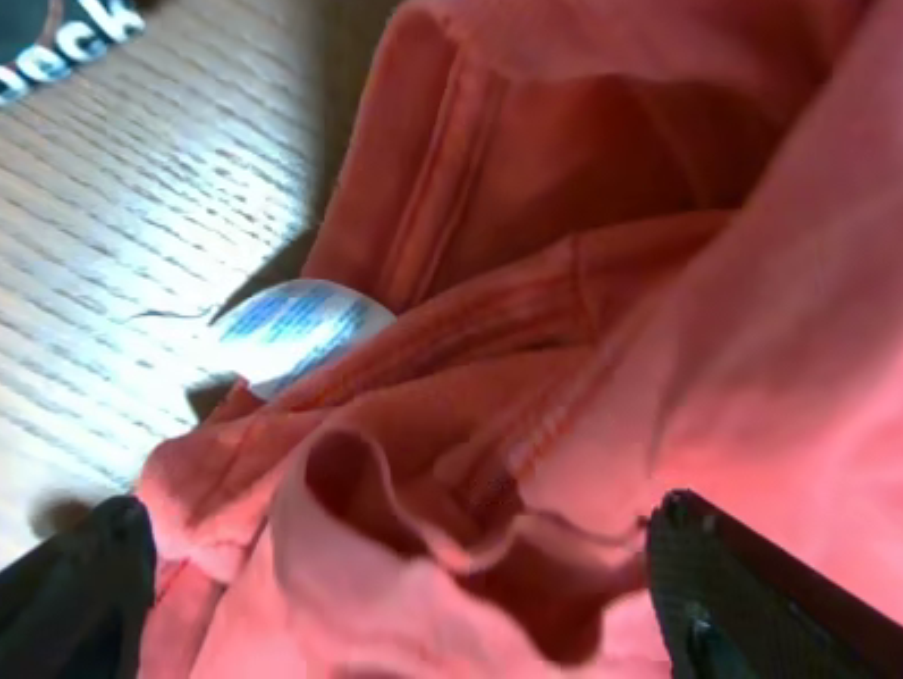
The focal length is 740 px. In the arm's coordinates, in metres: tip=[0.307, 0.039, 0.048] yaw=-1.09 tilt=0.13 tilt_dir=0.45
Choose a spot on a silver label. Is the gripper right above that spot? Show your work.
Silver label: pixel (289, 325)
Going straight down, the gripper lands at: (395, 492)
Error right in the image ≈ -0.021 m
Error up in the image ≈ 0.005 m
Image right, in the arm's axes = (cos(yaw), sin(yaw)) = (cos(-1.09), sin(-1.09)) = (0.462, -0.887)
Image up, in the arm's axes = (-sin(yaw), cos(yaw)) = (0.887, 0.462)
Move = error right × image right + error up × image up = -0.021 × (0.462, -0.887) + 0.005 × (0.887, 0.462) = (-0.005, 0.021) m
New position = tip + move = (0.307, 0.039) + (-0.005, 0.021) = (0.302, 0.060) m
Distance to move = √((-0.005)² + 0.021²) = 0.022 m
Lined up (within 0.02 m)? 0.022 ≥ 0.02, so no
